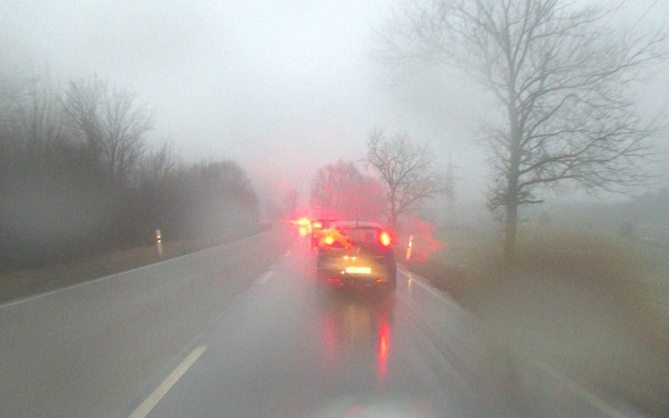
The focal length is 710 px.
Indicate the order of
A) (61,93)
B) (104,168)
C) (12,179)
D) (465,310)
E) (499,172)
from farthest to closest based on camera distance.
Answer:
(104,168) → (61,93) → (499,172) → (12,179) → (465,310)

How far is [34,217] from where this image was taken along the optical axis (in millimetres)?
23522

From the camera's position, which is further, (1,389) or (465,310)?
(465,310)

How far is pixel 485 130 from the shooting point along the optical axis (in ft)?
90.0

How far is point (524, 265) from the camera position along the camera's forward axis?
26.7 m

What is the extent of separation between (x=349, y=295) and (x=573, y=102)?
13.4 meters

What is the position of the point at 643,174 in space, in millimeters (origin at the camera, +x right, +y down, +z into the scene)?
(10449, -1106, 23784)

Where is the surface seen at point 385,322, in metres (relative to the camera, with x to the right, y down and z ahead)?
(1.00, 2.11, 13.77)

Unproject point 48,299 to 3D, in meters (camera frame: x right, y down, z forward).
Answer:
(-5.37, 1.61, 13.36)

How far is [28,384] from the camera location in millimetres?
6537

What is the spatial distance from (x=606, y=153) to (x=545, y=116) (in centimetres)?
245

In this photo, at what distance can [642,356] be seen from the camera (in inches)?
312

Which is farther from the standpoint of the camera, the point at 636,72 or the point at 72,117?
the point at 72,117

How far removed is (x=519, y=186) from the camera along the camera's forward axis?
87.7ft

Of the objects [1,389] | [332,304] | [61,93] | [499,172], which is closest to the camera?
[1,389]

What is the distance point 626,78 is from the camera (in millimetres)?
25063

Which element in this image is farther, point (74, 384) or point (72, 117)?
point (72, 117)

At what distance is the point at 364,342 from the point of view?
44.7 ft

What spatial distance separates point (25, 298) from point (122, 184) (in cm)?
6049

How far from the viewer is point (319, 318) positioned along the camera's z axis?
1363 cm

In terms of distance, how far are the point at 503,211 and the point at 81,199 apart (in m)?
17.7

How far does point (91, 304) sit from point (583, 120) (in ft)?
60.7

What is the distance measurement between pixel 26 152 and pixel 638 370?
24911 mm
